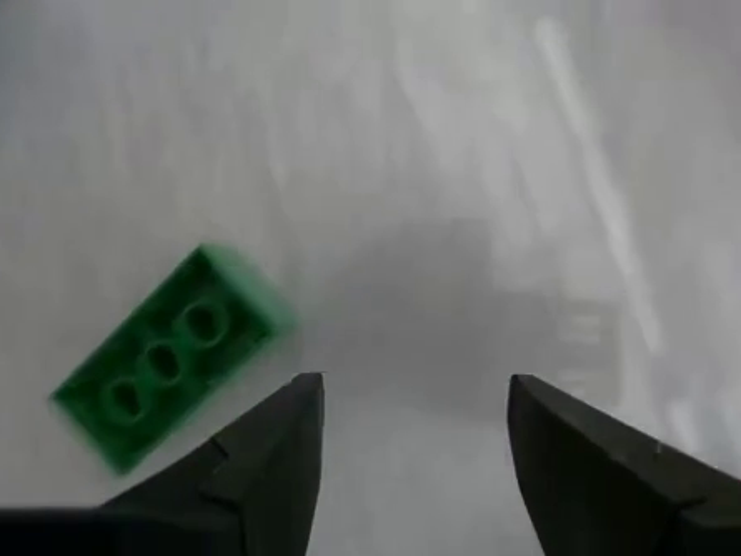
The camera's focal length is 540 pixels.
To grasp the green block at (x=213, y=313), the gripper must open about 1.2 inches.
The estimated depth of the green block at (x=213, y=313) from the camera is 5.8 inches.
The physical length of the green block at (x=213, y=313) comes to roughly 2.7 inches.
